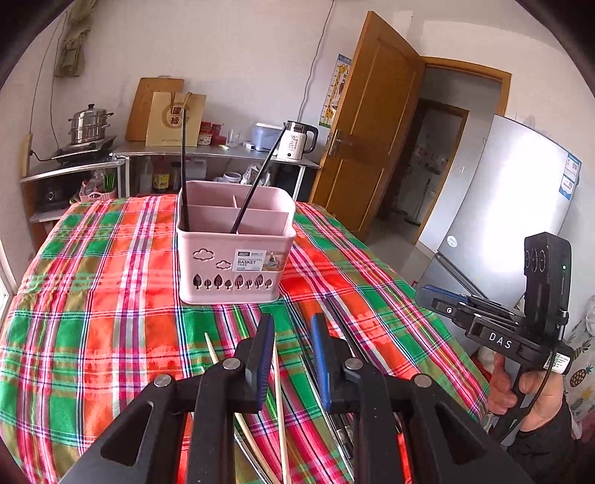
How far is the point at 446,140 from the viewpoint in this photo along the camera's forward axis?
2.43 metres

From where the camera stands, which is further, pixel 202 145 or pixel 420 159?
pixel 420 159

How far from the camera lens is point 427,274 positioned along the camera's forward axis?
1005mm

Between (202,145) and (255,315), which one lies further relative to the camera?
(202,145)

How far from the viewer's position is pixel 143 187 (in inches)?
46.01

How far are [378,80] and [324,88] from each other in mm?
467

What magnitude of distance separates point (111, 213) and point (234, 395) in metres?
0.54

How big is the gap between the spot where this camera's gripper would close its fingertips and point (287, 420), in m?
0.14

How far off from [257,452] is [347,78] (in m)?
1.60

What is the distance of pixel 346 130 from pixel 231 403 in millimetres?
1522

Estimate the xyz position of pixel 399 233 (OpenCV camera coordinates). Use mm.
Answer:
(1481, -383, 2984)

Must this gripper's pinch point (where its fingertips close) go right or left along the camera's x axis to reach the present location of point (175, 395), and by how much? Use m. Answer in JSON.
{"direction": "left", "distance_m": 0.041}

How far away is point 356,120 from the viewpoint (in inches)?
48.99

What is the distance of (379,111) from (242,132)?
97.5 centimetres

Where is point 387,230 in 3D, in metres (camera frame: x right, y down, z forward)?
(1.251, -0.404, 2.889)

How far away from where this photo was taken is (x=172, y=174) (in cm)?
124.9

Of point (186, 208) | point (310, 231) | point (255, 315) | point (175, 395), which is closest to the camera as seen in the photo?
point (175, 395)

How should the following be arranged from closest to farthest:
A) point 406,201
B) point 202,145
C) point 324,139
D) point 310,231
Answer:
point 310,231 < point 202,145 < point 324,139 < point 406,201

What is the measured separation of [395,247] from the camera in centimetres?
251.8

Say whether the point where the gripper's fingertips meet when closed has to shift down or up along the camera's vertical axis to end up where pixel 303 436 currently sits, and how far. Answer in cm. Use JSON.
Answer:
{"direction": "down", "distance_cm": 14.2}

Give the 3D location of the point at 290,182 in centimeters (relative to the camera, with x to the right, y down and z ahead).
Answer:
(-2.8, -52.7, 149.3)

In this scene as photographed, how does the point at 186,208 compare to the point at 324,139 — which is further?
the point at 324,139

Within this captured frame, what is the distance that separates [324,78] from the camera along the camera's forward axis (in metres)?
1.34

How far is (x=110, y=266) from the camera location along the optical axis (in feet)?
0.92

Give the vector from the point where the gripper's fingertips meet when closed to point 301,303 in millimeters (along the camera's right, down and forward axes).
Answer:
(10, 30, 212)

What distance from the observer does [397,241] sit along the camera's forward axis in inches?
105.59

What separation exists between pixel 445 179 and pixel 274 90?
2.24 metres
